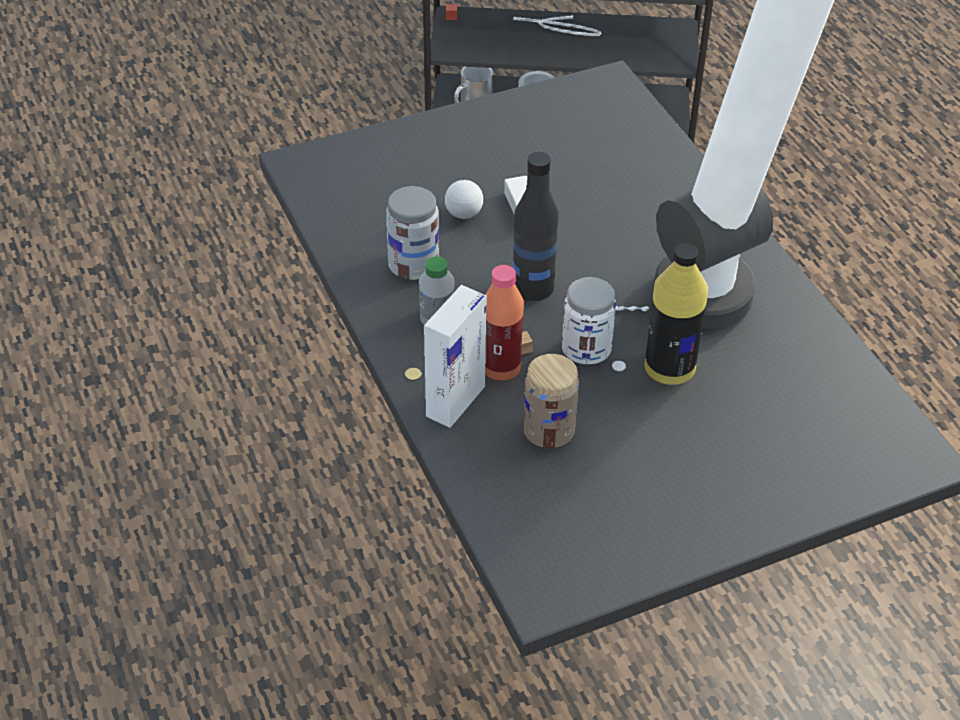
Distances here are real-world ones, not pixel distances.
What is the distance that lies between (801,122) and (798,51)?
216.4cm

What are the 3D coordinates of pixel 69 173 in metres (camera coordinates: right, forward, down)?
(-0.988, 3.713, -0.449)

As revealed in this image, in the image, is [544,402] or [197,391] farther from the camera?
[197,391]

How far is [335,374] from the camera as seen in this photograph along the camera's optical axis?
326.1 centimetres

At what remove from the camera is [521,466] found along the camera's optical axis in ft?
6.45

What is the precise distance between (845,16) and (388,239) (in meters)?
2.45

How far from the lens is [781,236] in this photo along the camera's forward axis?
3.58 m

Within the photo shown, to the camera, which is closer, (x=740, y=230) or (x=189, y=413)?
(x=740, y=230)

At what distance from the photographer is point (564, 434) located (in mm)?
1967

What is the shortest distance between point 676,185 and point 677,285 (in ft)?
1.44

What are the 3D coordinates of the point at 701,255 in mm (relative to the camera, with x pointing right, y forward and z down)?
(292, 2036, -138)

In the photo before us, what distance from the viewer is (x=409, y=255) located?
7.091ft

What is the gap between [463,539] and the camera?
189.7 centimetres

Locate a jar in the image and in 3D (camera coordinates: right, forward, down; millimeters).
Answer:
(550, 401), at (87, 1915, 52)

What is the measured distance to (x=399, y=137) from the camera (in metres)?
2.43

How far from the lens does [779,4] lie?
5.670ft

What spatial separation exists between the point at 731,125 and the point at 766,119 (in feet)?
0.16

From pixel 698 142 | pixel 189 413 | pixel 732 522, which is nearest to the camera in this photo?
pixel 732 522

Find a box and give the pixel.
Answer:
[455, 355]
